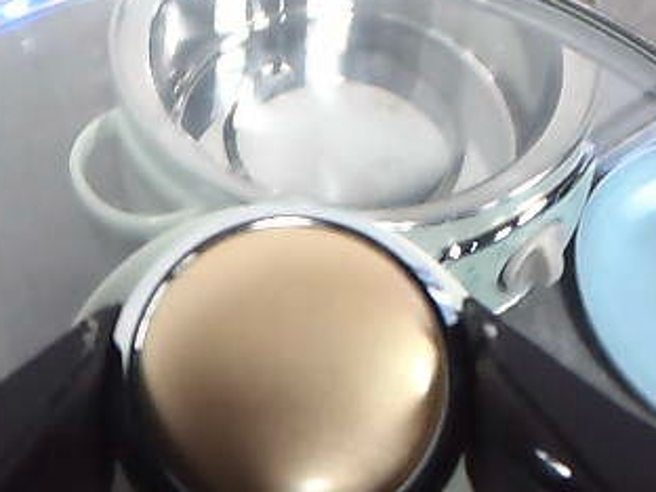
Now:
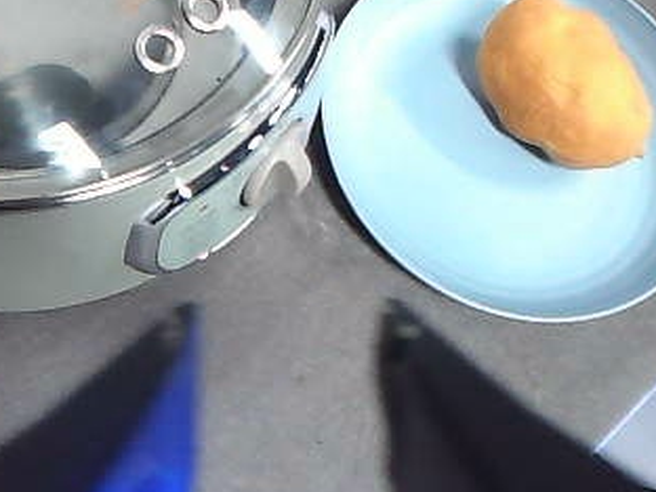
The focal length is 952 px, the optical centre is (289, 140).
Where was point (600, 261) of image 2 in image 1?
out of view
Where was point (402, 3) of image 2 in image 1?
out of view
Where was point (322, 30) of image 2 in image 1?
[585, 156]
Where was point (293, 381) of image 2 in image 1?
hidden
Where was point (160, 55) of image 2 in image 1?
[451, 156]
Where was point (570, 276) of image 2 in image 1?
out of view
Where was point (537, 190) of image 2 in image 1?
out of view
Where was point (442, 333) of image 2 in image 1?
out of view
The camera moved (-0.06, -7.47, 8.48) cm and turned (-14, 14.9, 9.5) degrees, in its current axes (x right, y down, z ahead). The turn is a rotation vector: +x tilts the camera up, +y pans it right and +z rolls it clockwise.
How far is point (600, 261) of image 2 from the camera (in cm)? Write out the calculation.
Same point in image 1: out of view, so can't triangulate
Depth by eye: about 45.9 cm
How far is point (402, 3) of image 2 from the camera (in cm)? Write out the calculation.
Same point in image 1: out of view, so can't triangulate
Depth by eye: about 49.9 cm
